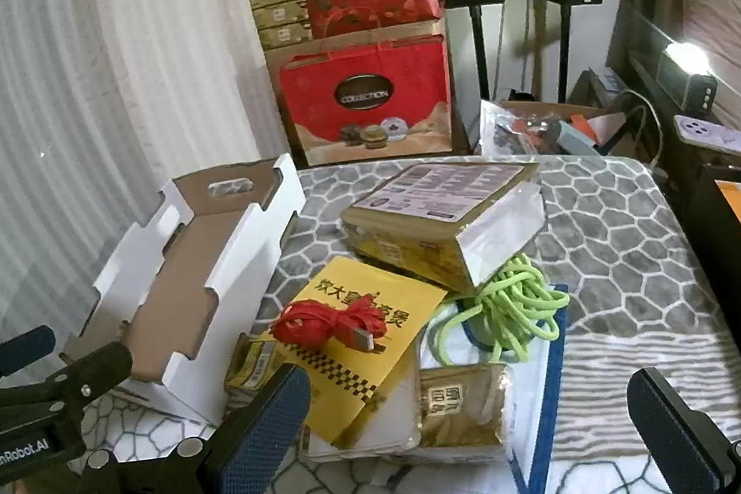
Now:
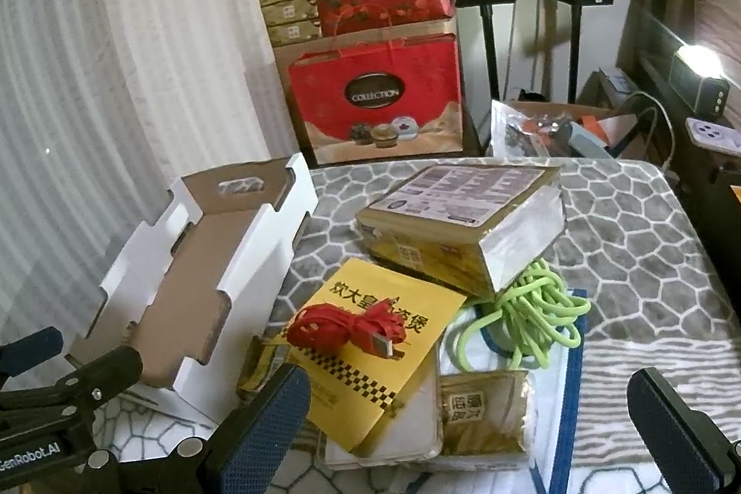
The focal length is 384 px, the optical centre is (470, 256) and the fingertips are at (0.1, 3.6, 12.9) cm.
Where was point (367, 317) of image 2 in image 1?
[349, 312]
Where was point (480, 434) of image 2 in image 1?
[458, 427]
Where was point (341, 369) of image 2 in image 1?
[325, 364]
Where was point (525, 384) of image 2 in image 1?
[503, 377]
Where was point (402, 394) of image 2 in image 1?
[383, 387]
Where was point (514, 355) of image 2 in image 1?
[494, 349]
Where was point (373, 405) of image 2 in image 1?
[354, 398]
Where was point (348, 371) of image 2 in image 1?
[331, 366]
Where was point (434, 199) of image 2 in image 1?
[415, 196]
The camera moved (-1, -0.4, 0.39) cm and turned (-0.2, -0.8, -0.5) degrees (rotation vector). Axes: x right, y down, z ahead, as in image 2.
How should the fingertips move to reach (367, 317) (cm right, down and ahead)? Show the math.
In image 1: (349, 312)
Lens distortion: too large to triangulate
Depth by eye ≈ 23.3 cm
Right of the camera ≈ -6.4 cm
Down from the camera ≈ 3.8 cm
Offset = (right, down, depth) - fingertips = (-6.4, 3.8, 23.3) - (0.1, 3.6, 12.9) = (-6.5, 0.2, 10.4) cm
Between the fingers? no
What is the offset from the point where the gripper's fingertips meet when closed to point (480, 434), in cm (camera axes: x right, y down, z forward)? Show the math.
In image 1: (458, 427)
Lens distortion: too large to triangulate
Depth by eye ≈ 18.6 cm
Right of the camera ≈ 0.5 cm
Down from the camera ≈ 9.4 cm
Offset = (right, down, depth) - fingertips = (0.5, 9.4, 18.6) - (0.1, 3.6, 12.9) = (0.4, 5.8, 5.7) cm
Between the fingers? no
